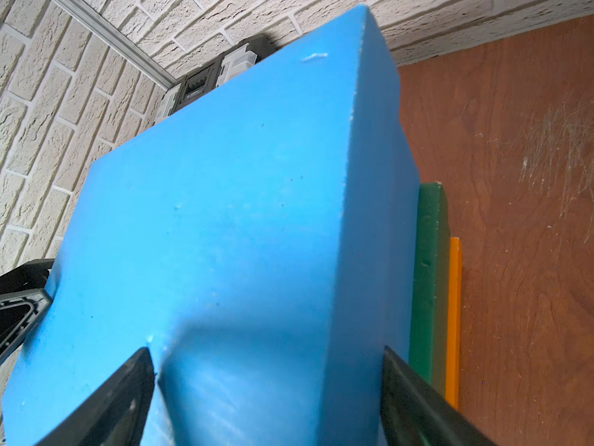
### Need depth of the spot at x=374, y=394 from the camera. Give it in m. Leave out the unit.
0.088

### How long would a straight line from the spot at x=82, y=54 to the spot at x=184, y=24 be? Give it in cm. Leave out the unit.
30.5

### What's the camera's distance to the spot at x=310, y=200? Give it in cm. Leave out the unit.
8.5

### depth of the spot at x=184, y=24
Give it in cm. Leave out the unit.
58.8

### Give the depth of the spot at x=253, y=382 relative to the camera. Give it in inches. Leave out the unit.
3.1

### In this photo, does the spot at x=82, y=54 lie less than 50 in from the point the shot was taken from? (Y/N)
Y

